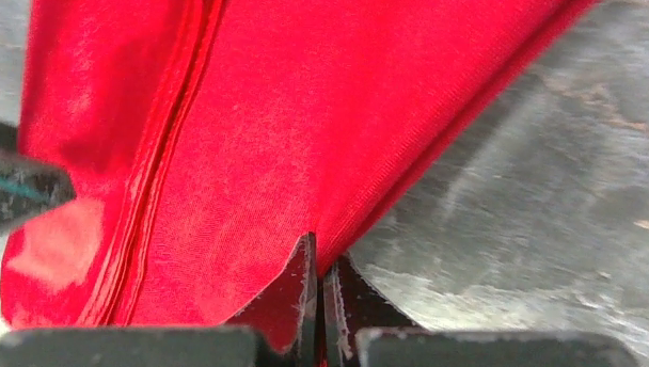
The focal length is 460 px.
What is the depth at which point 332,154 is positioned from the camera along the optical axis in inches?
5.47

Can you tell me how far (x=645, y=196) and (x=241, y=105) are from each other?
0.377 feet

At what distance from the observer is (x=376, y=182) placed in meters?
0.128

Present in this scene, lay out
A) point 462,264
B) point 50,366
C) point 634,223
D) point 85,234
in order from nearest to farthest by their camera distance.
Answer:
1. point 50,366
2. point 634,223
3. point 462,264
4. point 85,234

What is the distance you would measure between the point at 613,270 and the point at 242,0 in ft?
0.419

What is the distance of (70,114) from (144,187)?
3.7 cm

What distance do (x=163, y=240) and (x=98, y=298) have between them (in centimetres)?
4.4

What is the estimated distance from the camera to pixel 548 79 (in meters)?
0.113

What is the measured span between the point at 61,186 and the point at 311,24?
107 millimetres

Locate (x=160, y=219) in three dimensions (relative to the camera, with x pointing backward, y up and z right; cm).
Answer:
(-17.5, -1.4, -6.2)

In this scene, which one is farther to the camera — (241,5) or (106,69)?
(106,69)

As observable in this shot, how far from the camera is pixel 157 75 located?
157mm

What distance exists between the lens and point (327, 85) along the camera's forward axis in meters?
0.135

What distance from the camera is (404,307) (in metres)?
0.149

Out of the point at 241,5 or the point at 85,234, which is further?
the point at 85,234

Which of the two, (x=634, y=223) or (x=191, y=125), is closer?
(x=634, y=223)

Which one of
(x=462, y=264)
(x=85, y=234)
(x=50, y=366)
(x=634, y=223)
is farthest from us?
(x=85, y=234)

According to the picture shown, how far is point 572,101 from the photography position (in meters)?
0.112

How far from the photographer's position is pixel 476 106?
119 millimetres

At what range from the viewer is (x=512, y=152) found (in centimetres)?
12.1

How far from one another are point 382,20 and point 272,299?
7.8 centimetres

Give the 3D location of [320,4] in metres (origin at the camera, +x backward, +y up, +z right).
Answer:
(-0.129, 0.050, -0.001)

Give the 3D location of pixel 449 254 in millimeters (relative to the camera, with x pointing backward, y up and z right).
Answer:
(-137, -21, 37)
